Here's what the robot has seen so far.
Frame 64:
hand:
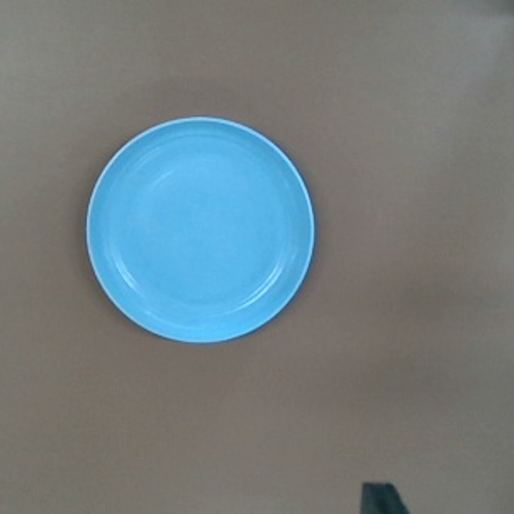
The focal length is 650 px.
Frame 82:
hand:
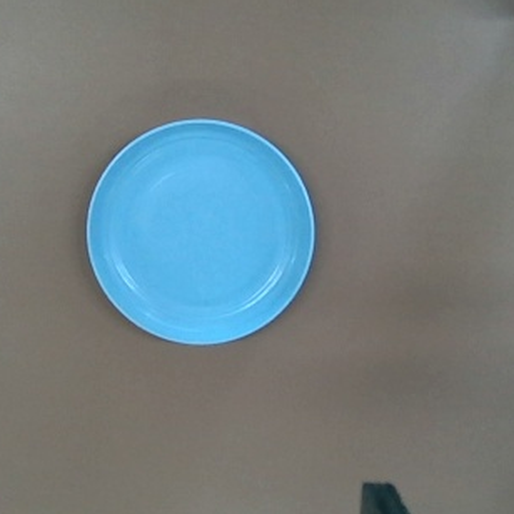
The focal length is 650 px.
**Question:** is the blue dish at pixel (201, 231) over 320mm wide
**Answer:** No.

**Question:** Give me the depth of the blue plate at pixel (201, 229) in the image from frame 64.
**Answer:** 585mm.

